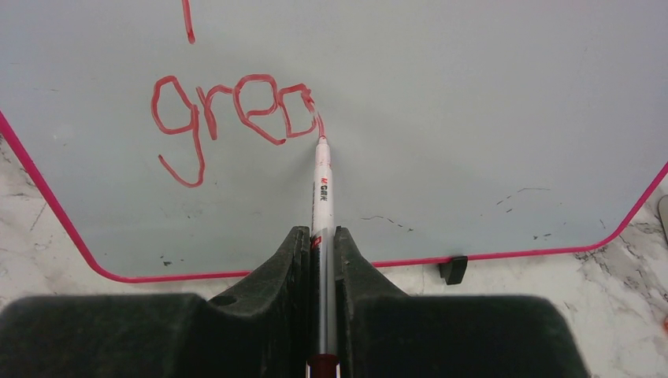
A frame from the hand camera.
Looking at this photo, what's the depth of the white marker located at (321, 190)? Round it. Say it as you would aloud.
Sixteen centimetres.
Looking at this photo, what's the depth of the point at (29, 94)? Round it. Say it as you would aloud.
Seventeen centimetres.
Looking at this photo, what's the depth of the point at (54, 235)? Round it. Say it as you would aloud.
Twenty-eight centimetres.
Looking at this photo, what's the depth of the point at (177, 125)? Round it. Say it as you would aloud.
Eighteen centimetres.
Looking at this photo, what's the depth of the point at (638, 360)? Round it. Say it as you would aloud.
Thirty-one centimetres.
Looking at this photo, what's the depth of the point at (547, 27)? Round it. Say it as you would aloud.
Seventeen centimetres.
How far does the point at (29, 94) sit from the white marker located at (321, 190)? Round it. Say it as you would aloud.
Fifteen centimetres.
